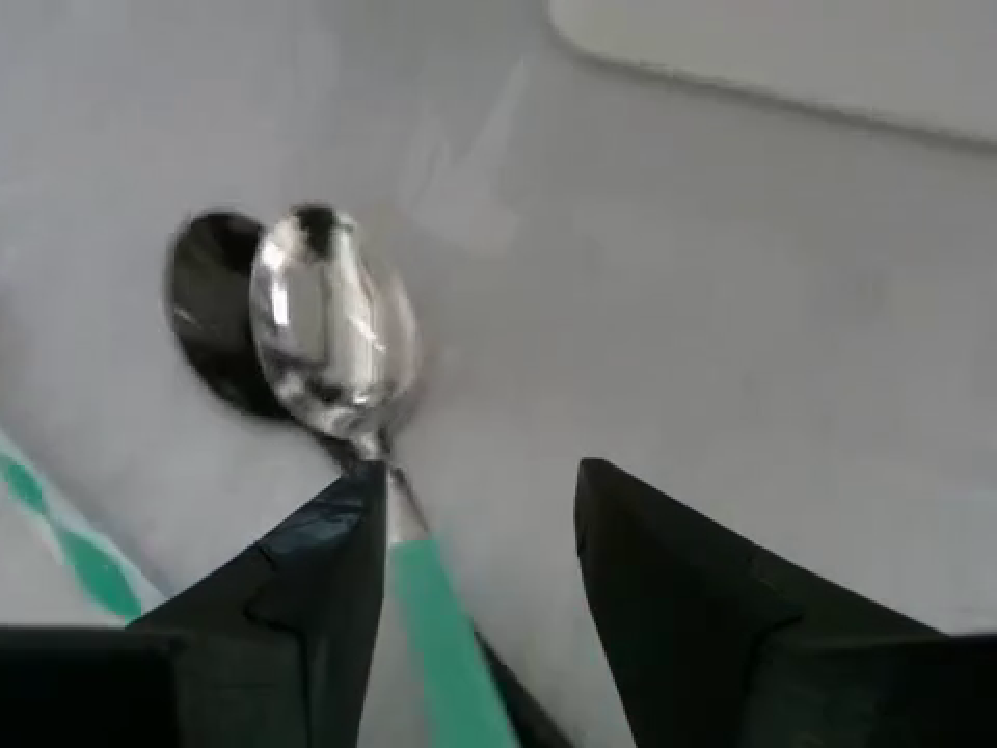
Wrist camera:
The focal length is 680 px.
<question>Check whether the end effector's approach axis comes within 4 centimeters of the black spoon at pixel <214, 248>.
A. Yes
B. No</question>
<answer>B</answer>
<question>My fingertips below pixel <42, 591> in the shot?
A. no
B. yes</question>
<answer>A</answer>
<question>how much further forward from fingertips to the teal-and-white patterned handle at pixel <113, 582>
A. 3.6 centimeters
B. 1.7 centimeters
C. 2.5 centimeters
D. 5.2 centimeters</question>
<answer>A</answer>
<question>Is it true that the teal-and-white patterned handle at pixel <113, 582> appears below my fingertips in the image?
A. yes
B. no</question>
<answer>A</answer>
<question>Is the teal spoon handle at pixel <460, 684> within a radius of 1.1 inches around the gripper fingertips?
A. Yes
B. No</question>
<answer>B</answer>
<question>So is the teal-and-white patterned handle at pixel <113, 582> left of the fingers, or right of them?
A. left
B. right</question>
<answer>A</answer>
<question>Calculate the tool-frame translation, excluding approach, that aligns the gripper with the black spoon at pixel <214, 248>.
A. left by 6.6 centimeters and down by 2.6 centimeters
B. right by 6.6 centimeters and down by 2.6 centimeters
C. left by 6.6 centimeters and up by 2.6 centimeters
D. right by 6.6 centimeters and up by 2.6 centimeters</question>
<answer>C</answer>
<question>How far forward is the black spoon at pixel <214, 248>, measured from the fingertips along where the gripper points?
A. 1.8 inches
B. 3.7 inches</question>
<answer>B</answer>
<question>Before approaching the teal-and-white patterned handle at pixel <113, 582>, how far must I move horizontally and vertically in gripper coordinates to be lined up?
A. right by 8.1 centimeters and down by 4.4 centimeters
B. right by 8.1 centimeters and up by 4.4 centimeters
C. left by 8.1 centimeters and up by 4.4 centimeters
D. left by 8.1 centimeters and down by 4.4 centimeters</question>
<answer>D</answer>
